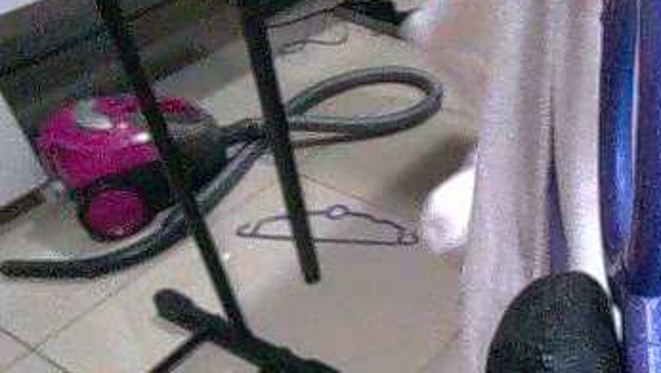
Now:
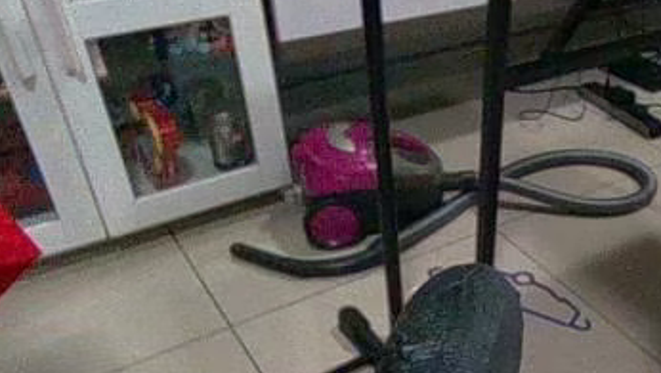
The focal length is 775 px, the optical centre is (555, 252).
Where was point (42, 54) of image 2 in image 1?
out of view
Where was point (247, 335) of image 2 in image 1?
[56, 352]
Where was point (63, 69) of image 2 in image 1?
out of view
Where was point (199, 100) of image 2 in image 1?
out of view
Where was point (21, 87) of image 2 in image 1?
out of view
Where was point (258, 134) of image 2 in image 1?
out of view
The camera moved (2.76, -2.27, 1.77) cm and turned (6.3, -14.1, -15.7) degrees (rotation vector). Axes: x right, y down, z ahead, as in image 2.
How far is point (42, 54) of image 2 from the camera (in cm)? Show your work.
Same point in image 1: out of view, so can't triangulate
Estimated depth ≈ 116.8 cm
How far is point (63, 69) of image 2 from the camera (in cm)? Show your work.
Same point in image 1: out of view, so can't triangulate
Estimated depth ≈ 119.4 cm
